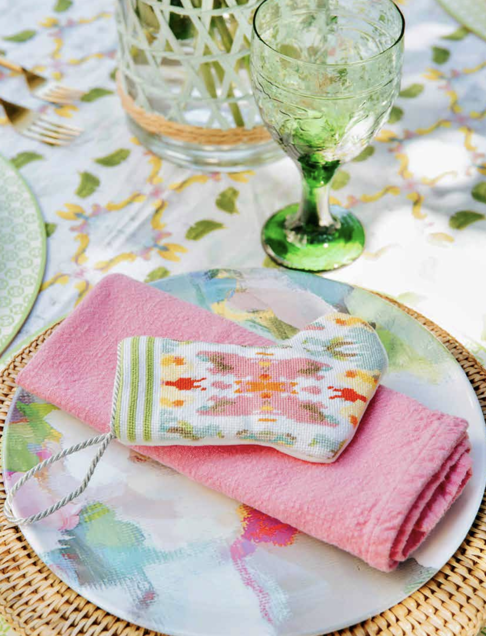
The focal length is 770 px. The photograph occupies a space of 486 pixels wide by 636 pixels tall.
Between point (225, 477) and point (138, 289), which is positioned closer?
point (225, 477)

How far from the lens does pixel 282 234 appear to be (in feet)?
2.43

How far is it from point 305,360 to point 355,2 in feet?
1.09

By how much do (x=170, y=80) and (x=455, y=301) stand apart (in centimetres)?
37

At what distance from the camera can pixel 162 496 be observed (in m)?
0.50

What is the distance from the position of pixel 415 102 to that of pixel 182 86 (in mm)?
278

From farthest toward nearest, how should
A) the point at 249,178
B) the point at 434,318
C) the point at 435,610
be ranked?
the point at 249,178 > the point at 434,318 > the point at 435,610

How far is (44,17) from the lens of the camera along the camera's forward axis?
1014mm

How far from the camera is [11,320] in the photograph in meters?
0.68

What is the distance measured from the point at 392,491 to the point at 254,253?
1.14 feet

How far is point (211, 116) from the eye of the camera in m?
0.77

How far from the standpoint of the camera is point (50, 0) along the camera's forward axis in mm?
1040

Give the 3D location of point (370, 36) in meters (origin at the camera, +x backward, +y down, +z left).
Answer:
(-0.66, -0.24, -0.11)

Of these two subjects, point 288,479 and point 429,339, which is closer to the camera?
point 288,479

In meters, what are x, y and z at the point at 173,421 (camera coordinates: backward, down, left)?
(-0.48, 0.06, 0.04)

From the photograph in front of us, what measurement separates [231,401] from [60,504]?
0.13 metres

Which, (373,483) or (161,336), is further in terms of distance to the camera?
(161,336)

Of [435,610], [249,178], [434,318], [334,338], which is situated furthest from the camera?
[249,178]

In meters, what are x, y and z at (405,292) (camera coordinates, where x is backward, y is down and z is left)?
(-0.70, -0.02, -0.15)

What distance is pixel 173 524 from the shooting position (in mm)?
484

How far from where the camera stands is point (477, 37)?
3.11 feet

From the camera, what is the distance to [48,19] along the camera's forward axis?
39.8 inches

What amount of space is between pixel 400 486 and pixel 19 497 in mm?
242
